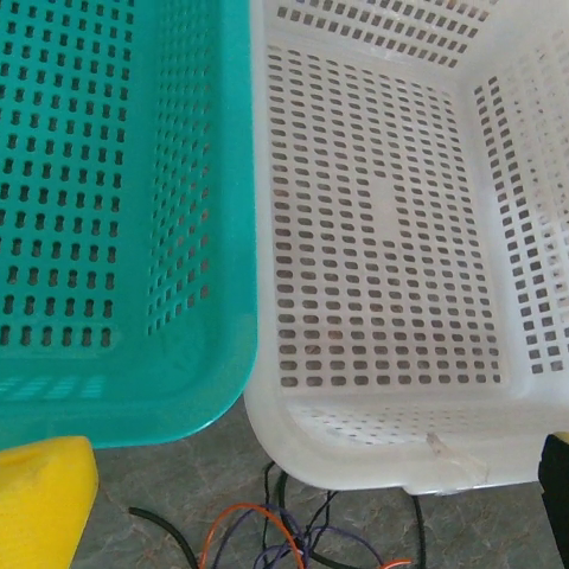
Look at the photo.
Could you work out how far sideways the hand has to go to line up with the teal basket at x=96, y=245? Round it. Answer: 12cm left
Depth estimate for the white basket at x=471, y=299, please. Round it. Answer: Approximately 35cm
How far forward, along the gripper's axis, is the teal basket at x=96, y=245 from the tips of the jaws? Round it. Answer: Approximately 16cm
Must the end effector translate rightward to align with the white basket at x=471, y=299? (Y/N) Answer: Y
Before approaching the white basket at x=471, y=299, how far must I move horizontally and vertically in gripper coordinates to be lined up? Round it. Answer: 12cm right, then 9cm down
